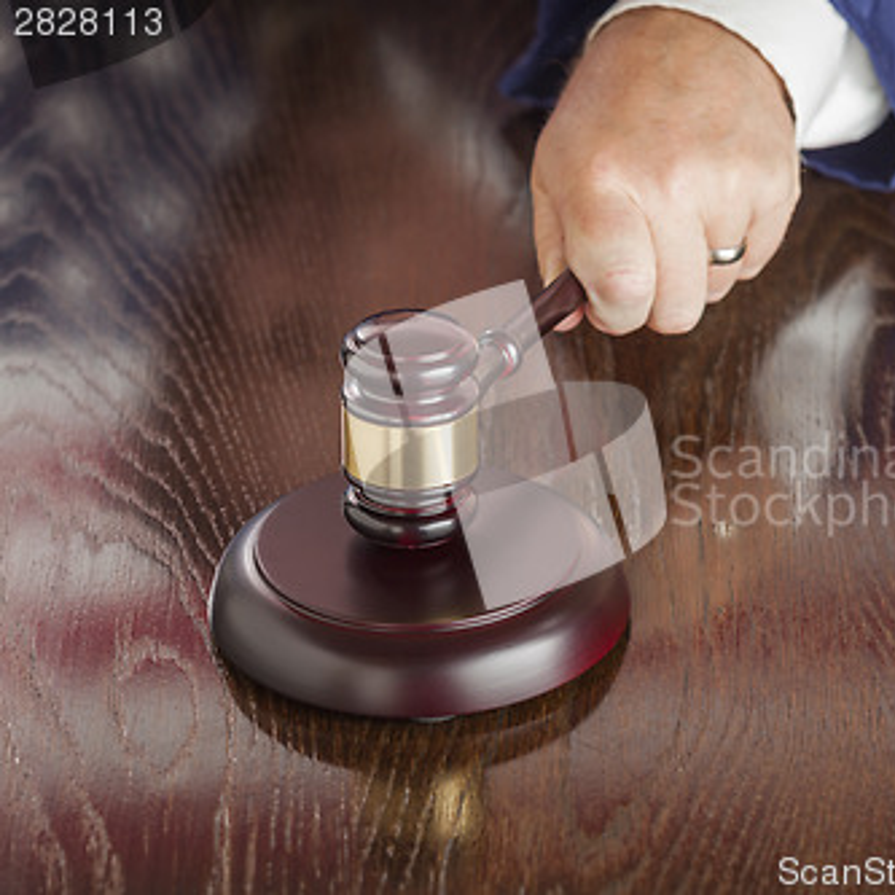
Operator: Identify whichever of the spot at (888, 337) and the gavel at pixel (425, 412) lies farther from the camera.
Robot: The spot at (888, 337).
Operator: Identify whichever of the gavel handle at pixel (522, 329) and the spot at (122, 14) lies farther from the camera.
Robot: The spot at (122, 14).
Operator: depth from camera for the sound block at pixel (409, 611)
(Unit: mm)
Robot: 642 millimetres.
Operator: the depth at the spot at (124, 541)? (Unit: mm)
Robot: 704 millimetres.
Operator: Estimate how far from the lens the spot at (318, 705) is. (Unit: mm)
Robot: 643 millimetres.
